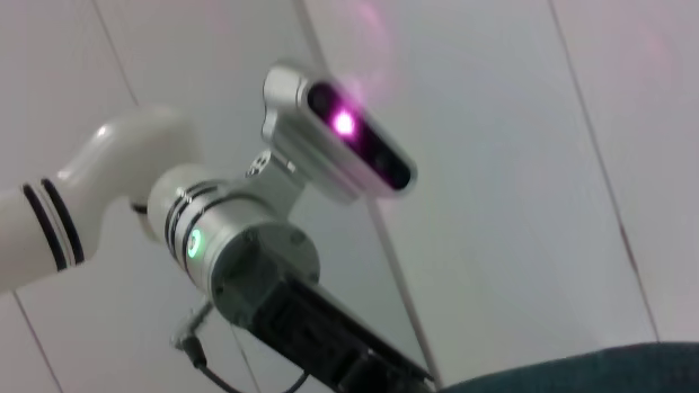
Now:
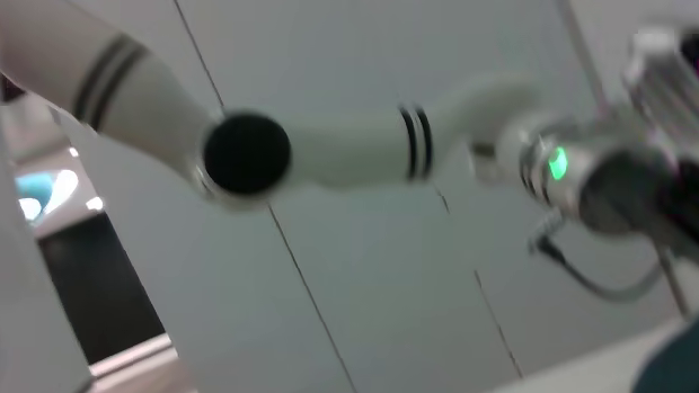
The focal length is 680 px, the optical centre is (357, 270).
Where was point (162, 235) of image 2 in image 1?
out of view
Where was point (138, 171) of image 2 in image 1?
out of view
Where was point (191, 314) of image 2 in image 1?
out of view
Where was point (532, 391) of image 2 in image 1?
out of view
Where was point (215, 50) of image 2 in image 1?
out of view
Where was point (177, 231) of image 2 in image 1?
out of view
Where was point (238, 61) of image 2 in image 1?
out of view
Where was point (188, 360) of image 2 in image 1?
out of view
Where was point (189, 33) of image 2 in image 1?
out of view
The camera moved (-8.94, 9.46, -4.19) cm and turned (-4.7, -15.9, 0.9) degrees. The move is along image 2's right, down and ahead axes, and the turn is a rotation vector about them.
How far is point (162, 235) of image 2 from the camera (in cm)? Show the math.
Same point in image 1: out of view, so can't triangulate
Depth ≈ 152.8 cm
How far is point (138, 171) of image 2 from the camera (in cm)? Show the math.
Same point in image 1: out of view, so can't triangulate
Depth ≈ 150.3 cm
